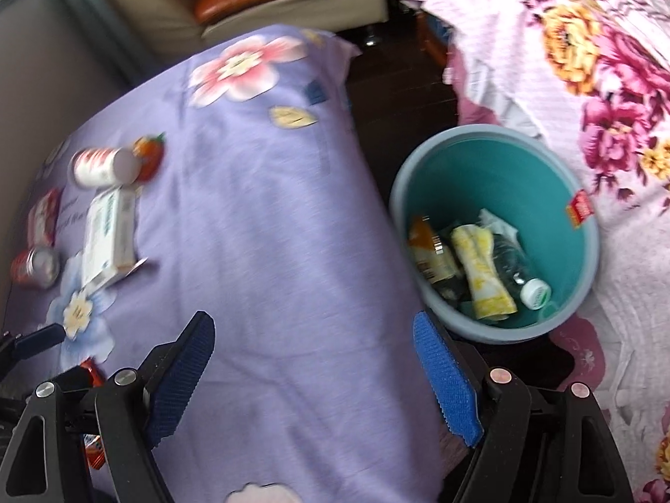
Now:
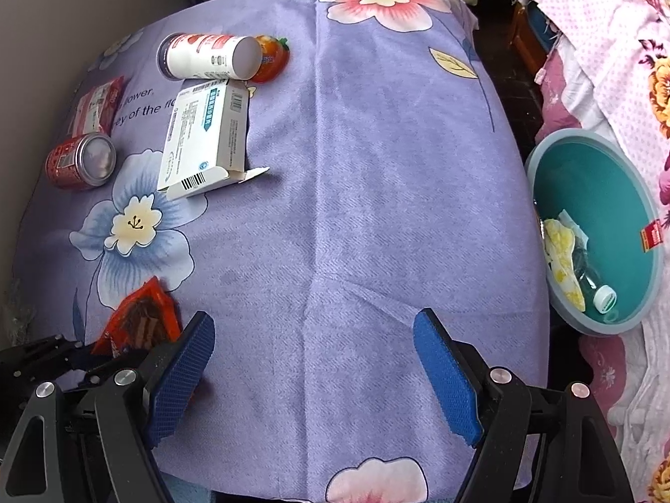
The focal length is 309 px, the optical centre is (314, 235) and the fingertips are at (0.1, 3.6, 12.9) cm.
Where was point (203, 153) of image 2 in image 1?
[105, 254]
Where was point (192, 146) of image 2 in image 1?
[99, 248]
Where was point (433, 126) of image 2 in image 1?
[269, 188]
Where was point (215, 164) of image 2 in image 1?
[111, 263]
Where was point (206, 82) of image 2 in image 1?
[106, 190]
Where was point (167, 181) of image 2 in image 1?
[86, 280]
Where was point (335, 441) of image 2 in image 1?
[221, 469]
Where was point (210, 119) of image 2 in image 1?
[108, 224]
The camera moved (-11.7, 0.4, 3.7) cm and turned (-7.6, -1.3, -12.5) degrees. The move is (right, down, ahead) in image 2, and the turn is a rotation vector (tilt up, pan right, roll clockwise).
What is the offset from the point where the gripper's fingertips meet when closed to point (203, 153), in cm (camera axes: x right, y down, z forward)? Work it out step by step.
Match in image 1: (105, 254)
Lens distortion: too large to triangulate
Depth by eye ~ 23.0 cm
Right of the camera ~ -8.9 cm
Down from the camera ~ -6.6 cm
From the fingertips = (right, down, depth) - fingertips = (-8.9, -6.6, 23.0) - (0.1, 3.6, 12.9) = (-9.0, -10.2, 10.1) cm
Between the fingers? no
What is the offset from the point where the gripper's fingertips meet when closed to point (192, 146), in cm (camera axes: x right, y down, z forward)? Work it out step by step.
Match in image 1: (99, 248)
Lens distortion: too large to triangulate
Depth by eye ~ 23.7 cm
Right of the camera ~ -10.2 cm
Down from the camera ~ -7.5 cm
From the fingertips = (right, down, depth) - fingertips = (-10.2, -7.5, 23.7) - (0.1, 3.6, 12.9) = (-10.3, -11.1, 10.8) cm
Between the fingers? no
